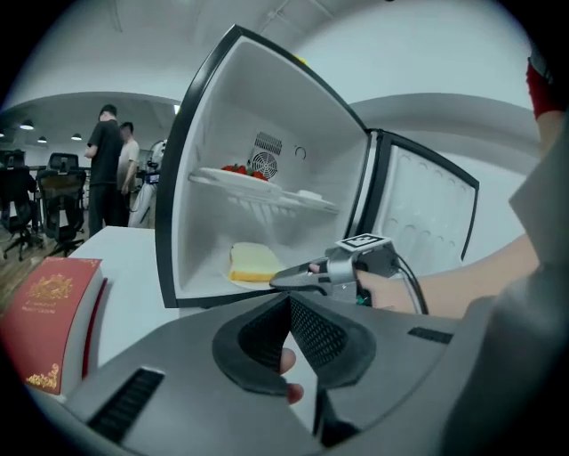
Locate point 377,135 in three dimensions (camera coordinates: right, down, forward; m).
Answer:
(0.252, -0.251, 0.287)

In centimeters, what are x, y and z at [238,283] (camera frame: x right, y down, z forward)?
(-8.8, 10.6, 23.0)

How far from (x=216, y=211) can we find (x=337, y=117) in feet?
1.310

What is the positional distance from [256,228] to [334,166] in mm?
322

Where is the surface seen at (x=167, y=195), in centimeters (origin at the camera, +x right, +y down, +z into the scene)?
(-13.7, -3.6, 12.3)

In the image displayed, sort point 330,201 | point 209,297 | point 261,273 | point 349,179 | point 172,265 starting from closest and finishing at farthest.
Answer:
point 172,265 → point 209,297 → point 261,273 → point 349,179 → point 330,201

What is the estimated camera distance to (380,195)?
0.977 ft

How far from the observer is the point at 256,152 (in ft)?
1.176

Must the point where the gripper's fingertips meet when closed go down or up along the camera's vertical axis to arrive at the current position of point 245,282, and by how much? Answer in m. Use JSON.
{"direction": "down", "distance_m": 0.053}

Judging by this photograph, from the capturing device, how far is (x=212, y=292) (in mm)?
192

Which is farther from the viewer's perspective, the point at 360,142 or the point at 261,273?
the point at 360,142

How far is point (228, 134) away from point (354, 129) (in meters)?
0.336

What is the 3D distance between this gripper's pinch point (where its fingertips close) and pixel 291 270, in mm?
100

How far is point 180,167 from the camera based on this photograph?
12.4cm

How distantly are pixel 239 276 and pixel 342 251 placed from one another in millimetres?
177

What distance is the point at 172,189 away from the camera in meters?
0.124

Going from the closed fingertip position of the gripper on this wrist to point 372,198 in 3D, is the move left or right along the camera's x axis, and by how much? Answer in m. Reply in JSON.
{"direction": "right", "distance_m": 0.211}

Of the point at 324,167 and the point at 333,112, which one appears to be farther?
the point at 324,167

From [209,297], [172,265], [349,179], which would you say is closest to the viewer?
[172,265]

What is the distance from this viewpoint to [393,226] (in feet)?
0.986

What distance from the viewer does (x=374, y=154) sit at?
0.300 meters

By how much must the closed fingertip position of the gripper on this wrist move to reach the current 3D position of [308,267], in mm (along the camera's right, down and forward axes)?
(25, 6, 77)

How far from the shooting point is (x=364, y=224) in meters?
0.320

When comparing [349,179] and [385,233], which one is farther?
[349,179]

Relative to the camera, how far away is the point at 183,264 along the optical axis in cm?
16.7

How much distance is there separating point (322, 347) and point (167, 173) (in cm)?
21.4

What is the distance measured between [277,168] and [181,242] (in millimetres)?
352
